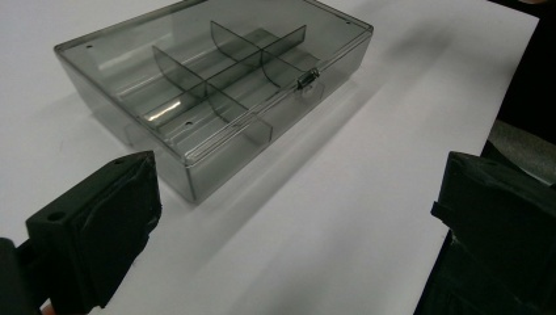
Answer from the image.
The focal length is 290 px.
Taking 4.1 centimeters as the threshold, is the point at (127, 208) beyond it from the camera? -> Yep
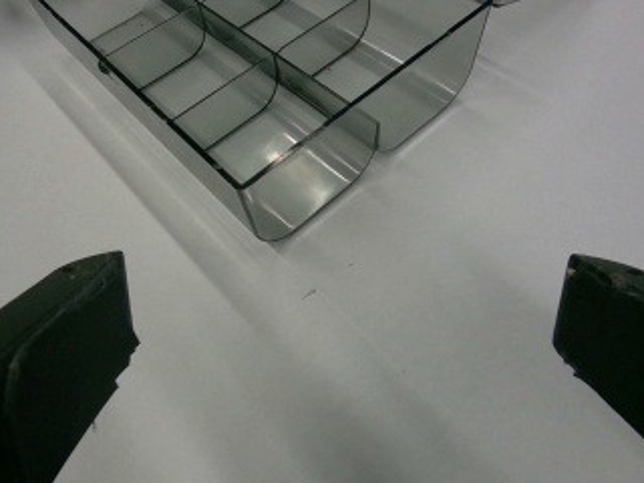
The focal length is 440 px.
Taking 30 centimeters as the threshold, is the point at (284, 433) beyond it from the camera? -> Nope
